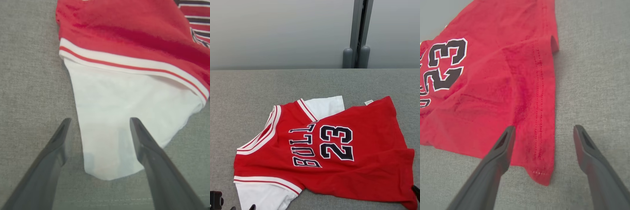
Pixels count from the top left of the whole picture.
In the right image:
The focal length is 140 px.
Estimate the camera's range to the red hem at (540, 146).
approximately 128 mm
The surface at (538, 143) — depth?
approximately 129 mm
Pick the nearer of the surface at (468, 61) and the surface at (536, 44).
the surface at (536, 44)
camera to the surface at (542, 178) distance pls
approximately 119 mm
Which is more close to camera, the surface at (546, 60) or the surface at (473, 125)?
the surface at (546, 60)
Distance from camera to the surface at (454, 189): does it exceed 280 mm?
no
